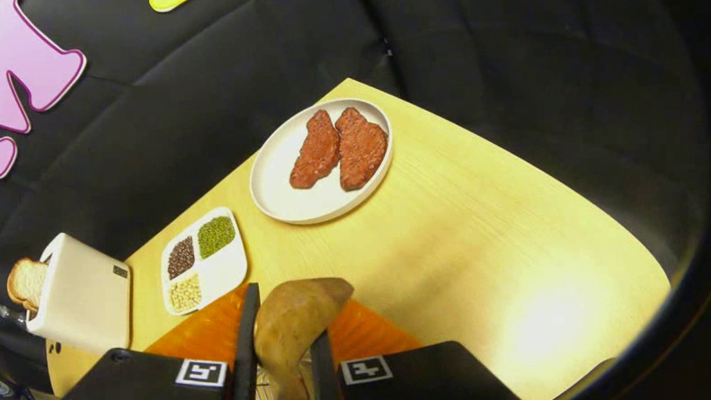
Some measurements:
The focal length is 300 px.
How far off is point 183,11 from whoever took this picture?
Answer:
The camera is 34.5 cm from point 183,11.
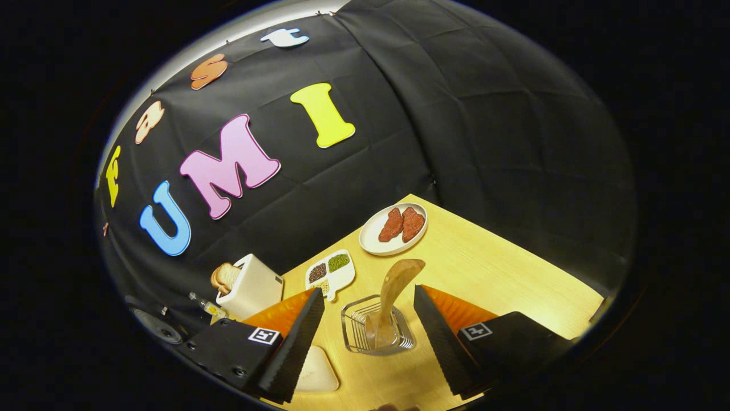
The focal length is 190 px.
How far off is point 445,291 from whoever took this picture?
Answer:
The camera is 28.1 cm from point 445,291.
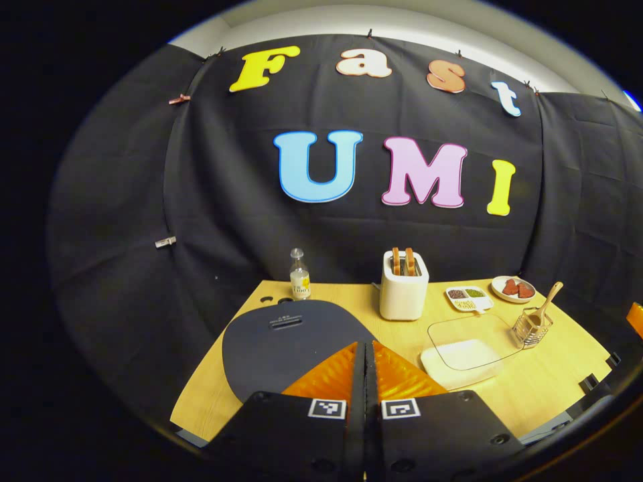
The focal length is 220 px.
How far off is point 357,245 from whoever took this picture?
Answer:
The camera is 81.0 cm from point 357,245.
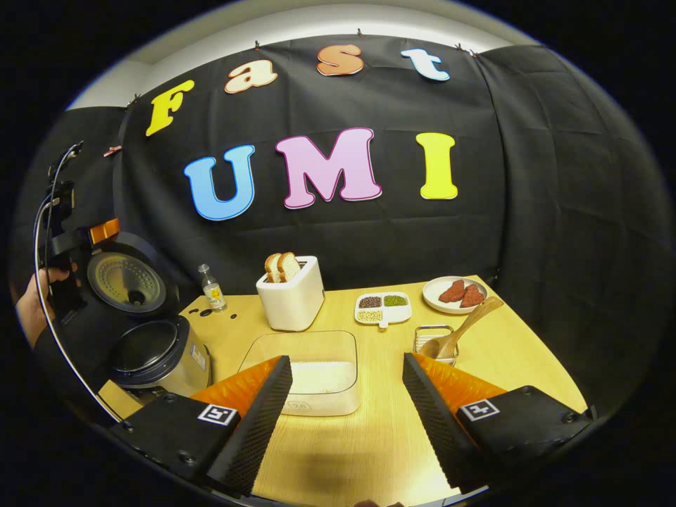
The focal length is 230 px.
How far off is point 232,360 from whoever took this picture?
Answer:
The camera is 46.0 cm from point 232,360.
